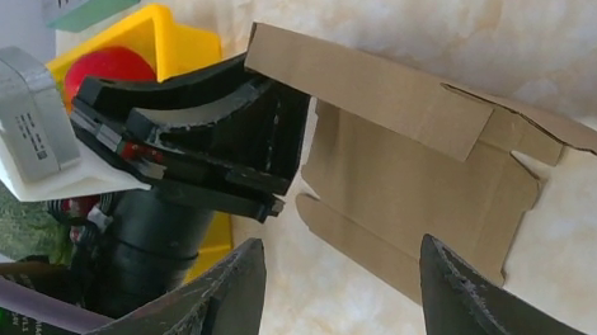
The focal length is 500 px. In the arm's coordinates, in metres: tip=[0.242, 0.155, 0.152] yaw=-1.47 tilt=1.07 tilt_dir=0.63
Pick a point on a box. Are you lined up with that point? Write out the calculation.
Box: pixel (410, 161)
Where the gripper would land, going straight down: (534, 216)
Error right in the image ≈ -0.076 m
Error up in the image ≈ 0.029 m
Image right, in the arm's axes = (cos(yaw), sin(yaw)) = (cos(-1.47), sin(-1.47)) = (0.101, -0.995)
Image up, in the arm's axes = (-sin(yaw), cos(yaw)) = (0.995, 0.101)
Move = error right * image right + error up * image up = -0.076 * (0.101, -0.995) + 0.029 * (0.995, 0.101) = (0.021, 0.079) m
Target = tip + move = (0.242, 0.155) + (0.021, 0.079) = (0.263, 0.234) m
Distance to move = sqrt(0.021^2 + 0.079^2) = 0.082 m
Lined up (within 0.02 m)? 0.082 >= 0.02, so no
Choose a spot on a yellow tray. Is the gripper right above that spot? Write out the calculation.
Yellow tray: pixel (175, 48)
Where the gripper would land, going straight down: (534, 216)
Error right in the image ≈ -0.262 m
Error up in the image ≈ 0.118 m
Image right, in the arm's axes = (cos(yaw), sin(yaw)) = (cos(-1.47), sin(-1.47)) = (0.101, -0.995)
Image up, in the arm's axes = (-sin(yaw), cos(yaw)) = (0.995, 0.101)
Move = error right * image right + error up * image up = -0.262 * (0.101, -0.995) + 0.118 * (0.995, 0.101) = (0.091, 0.273) m
Target = tip + move = (0.242, 0.155) + (0.091, 0.273) = (0.333, 0.428) m
Distance to move = sqrt(0.091^2 + 0.273^2) = 0.288 m
Lined up (within 0.02 m)? 0.288 >= 0.02, so no
